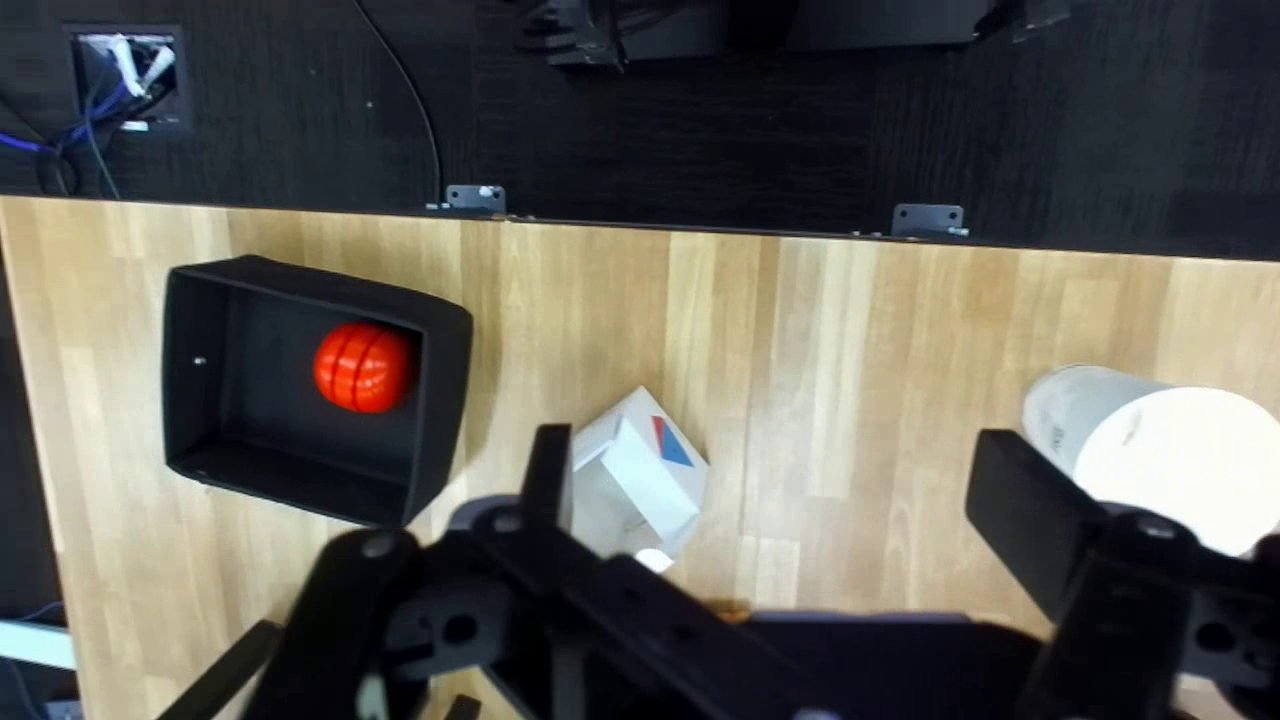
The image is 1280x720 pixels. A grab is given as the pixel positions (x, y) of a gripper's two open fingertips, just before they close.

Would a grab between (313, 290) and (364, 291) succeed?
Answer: No

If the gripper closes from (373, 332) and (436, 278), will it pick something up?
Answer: Yes

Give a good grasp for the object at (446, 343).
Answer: [[359, 337], [408, 262]]

